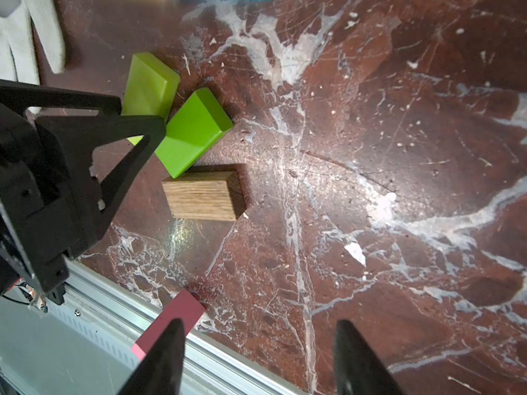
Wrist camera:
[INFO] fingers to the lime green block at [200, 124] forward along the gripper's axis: 4.6 inches
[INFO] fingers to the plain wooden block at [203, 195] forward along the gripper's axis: 4.5 inches
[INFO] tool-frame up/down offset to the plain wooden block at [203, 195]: down 1.1 inches
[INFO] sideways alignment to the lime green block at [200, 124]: left 1.5 inches
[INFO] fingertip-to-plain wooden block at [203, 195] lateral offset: left 1.6 inches
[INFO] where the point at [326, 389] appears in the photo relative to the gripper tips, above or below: below
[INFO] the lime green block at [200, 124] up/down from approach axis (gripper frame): up 0.8 inches
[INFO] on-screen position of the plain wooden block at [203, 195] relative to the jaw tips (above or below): above
